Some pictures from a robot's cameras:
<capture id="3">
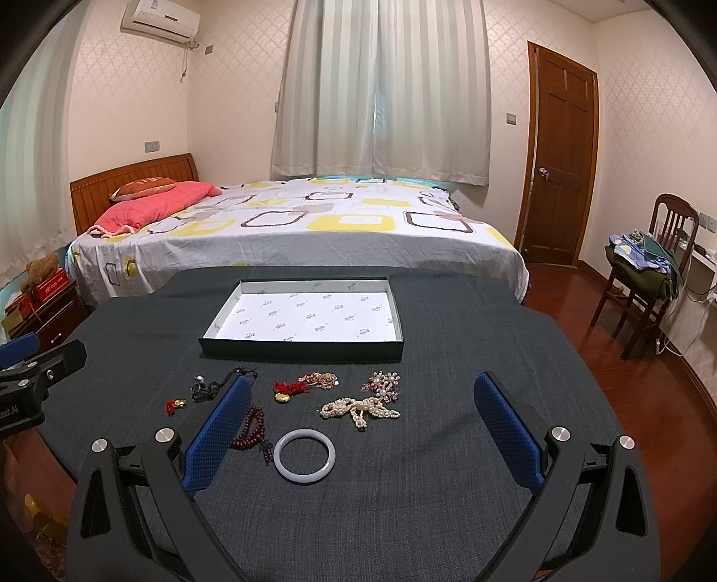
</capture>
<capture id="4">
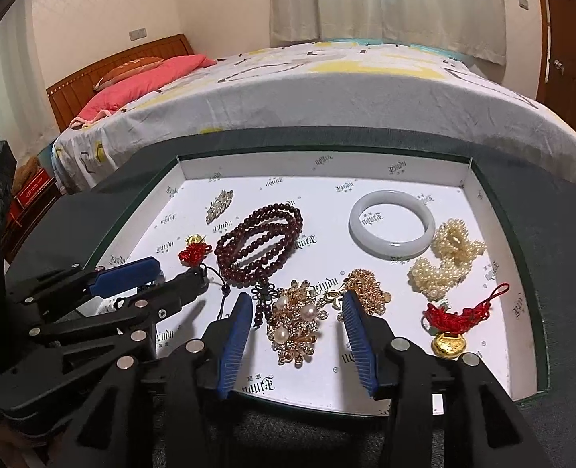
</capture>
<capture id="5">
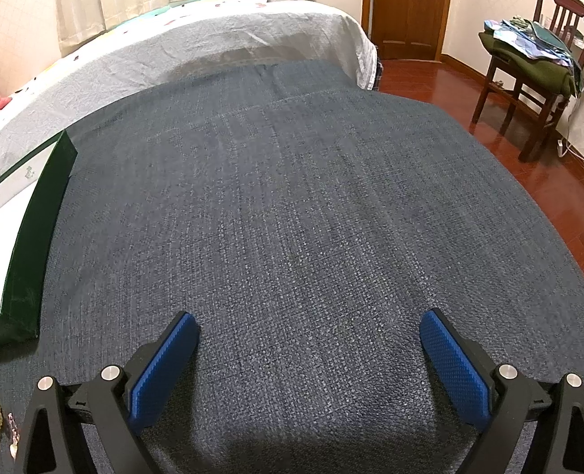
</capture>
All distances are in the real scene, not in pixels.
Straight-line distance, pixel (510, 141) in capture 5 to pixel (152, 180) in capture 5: 166 cm.
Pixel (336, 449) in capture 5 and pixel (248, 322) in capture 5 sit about 7 cm from each other.
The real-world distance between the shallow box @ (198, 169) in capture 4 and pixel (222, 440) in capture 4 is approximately 27 cm.
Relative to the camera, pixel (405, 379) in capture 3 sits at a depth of 38 cm.
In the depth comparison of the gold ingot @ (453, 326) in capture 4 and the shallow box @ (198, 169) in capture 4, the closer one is the gold ingot.
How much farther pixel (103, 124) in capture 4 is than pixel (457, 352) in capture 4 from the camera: 52 cm.
